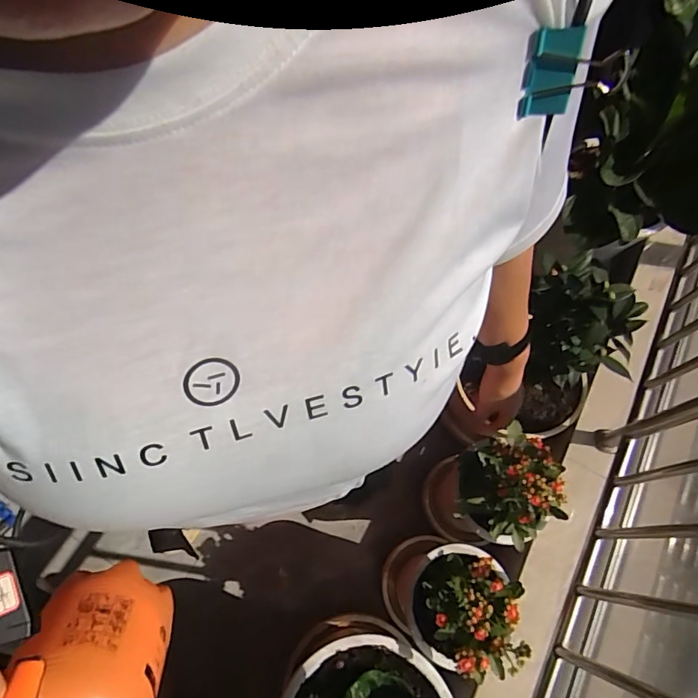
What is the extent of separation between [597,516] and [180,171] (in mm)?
1158

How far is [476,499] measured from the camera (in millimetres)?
927

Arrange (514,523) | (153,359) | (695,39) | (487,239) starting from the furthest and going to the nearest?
(695,39) → (514,523) → (487,239) → (153,359)

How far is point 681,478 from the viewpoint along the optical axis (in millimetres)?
1052

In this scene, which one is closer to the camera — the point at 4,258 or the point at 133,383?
the point at 4,258

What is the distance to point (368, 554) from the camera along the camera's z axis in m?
1.295

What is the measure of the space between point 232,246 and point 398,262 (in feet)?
0.235

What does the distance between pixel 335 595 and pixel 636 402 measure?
3.002 ft

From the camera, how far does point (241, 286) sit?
0.187 m

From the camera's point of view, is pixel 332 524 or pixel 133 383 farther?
pixel 332 524

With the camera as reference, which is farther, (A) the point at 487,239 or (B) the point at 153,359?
(A) the point at 487,239

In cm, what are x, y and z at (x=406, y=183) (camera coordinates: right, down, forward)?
(2.3, -6.8, 19.2)

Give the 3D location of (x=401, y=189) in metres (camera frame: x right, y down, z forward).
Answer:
(0.022, -0.065, 0.193)

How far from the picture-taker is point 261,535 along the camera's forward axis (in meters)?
1.343

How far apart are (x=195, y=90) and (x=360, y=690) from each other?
802 millimetres

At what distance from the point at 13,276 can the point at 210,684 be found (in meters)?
1.269

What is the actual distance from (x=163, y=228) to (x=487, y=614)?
2.765ft

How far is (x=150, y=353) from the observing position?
0.187m

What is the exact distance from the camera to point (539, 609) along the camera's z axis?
1.006m

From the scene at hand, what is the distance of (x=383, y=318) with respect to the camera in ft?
0.698

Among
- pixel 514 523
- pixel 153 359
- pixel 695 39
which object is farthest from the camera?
pixel 695 39

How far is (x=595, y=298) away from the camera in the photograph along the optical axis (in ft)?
2.958

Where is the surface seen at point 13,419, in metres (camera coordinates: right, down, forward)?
(-0.134, 0.028, 0.188)
